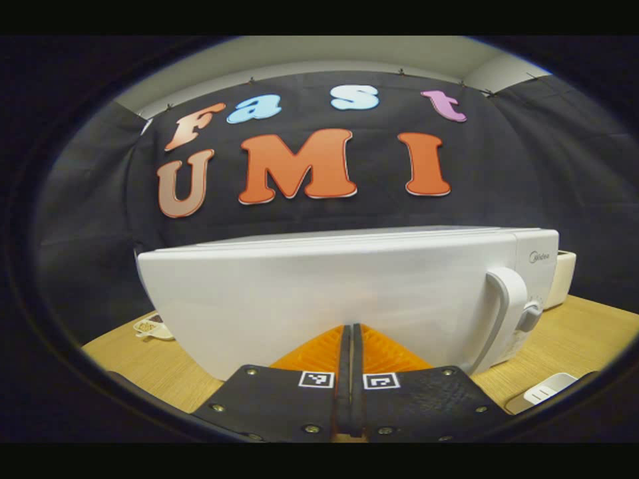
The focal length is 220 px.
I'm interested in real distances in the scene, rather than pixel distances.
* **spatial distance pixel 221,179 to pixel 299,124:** 0.347 m
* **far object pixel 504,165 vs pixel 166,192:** Pixel 166,192
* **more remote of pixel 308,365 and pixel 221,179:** Pixel 221,179
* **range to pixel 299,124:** 0.644 m
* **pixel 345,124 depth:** 0.621 m
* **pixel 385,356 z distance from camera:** 0.095 m
